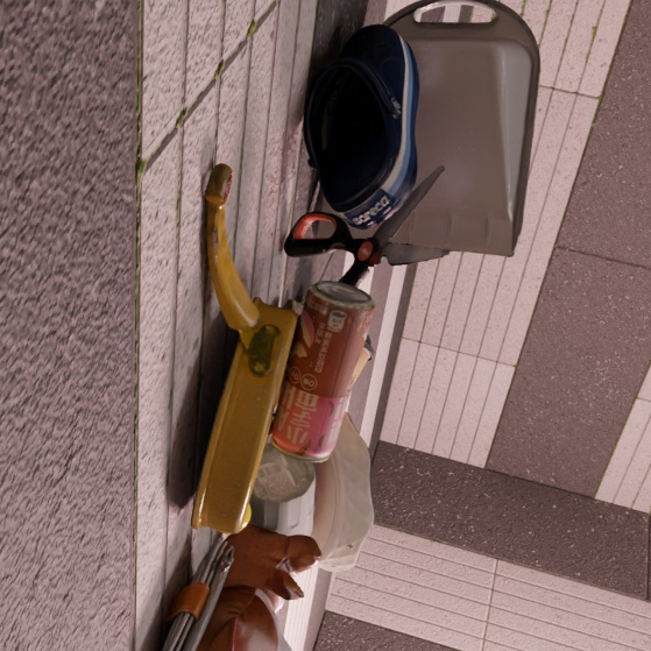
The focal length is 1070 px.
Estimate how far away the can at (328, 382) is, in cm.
90.2
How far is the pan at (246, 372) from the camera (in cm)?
82.5
